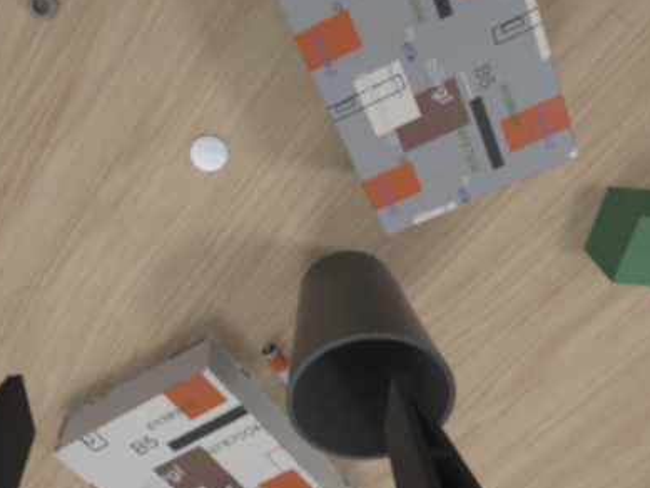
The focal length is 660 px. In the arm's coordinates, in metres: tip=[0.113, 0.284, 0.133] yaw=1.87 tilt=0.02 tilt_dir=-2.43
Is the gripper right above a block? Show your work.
Block: pixel (642, 236)
Spot straight below the gripper: (234, 103)
Offset right in the picture ≈ 0.206 m
Offset up in the picture ≈ -0.058 m
Picture right, in the arm's axes = (cos(yaw), sin(yaw)) = (cos(1.87), sin(1.87)) = (-0.295, 0.956)
Picture up, in the arm's axes = (-sin(yaw), cos(yaw)) = (-0.956, -0.295)
Move = offset right × picture right + offset up × picture up = 0.206 × (-0.295, 0.956) + (-0.058) × (-0.956, -0.295) = (-0.005, 0.214) m
Target = tip + move = (0.113, 0.284) + (-0.005, 0.214) = (0.108, 0.498) m
Distance to move = √((-0.005)² + 0.214²) = 0.214 m
Lined up (within 0.02 m)? 0.214 ≥ 0.02, so no
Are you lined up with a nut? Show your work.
Nut: pixel (37, 10)
Spot straight below the gripper: (234, 103)
Offset right in the picture ≈ -0.092 m
Offset up in the picture ≈ 0.046 m
Picture right, in the arm's axes = (cos(yaw), sin(yaw)) = (cos(1.87), sin(1.87)) = (-0.295, 0.956)
Picture up, in the arm's axes = (-sin(yaw), cos(yaw)) = (-0.956, -0.295)
Move = offset right × picture right + offset up × picture up = -0.092 × (-0.295, 0.956) + 0.046 × (-0.956, -0.295) = (-0.017, -0.102) m
Target = tip + move = (0.113, 0.284) + (-0.017, -0.102) = (0.096, 0.182) m
Distance to move = √((-0.017)² + (-0.102)²) = 0.103 m
Lined up (within 0.02 m)? 0.103 ≥ 0.02, so no
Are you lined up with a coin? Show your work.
Coin: pixel (209, 152)
Spot straight below the gripper: (234, 103)
Offset right in the picture ≈ -0.013 m
Offset up in the picture ≈ -0.026 m
Picture right, in the arm's axes = (cos(yaw), sin(yaw)) = (cos(1.87), sin(1.87)) = (-0.295, 0.956)
Picture up, in the arm's axes = (-sin(yaw), cos(yaw)) = (-0.956, -0.295)
Move = offset right × picture right + offset up × picture up = -0.013 × (-0.295, 0.956) + (-0.026) × (-0.956, -0.295) = (0.029, -0.005) m
Target = tip + move = (0.113, 0.284) + (0.029, -0.005) = (0.142, 0.279) m
Distance to move = √(0.029² + (-0.005)²) = 0.029 m
Lined up (within 0.02 m)? 0.029 ≥ 0.02, so no
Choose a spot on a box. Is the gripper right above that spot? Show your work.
Box: pixel (410, 20)
Spot straight below the gripper: (234, 103)
Offset right in the picture ≈ 0.069 m
Offset up in the picture ≈ 0.054 m
Picture right, in the arm's axes = (cos(yaw), sin(yaw)) = (cos(1.87), sin(1.87)) = (-0.295, 0.956)
Picture up, in the arm's axes = (-sin(yaw), cos(yaw)) = (-0.956, -0.295)
Move = offset right × picture right + offset up × picture up = 0.069 × (-0.295, 0.956) + 0.054 × (-0.956, -0.295) = (-0.072, 0.050) m
Target = tip + move = (0.113, 0.284) + (-0.072, 0.050) = (0.041, 0.334) m
Distance to move = √((-0.072)² + 0.050²) = 0.088 m
Lined up (within 0.02 m)? 0.088 ≥ 0.02, so no
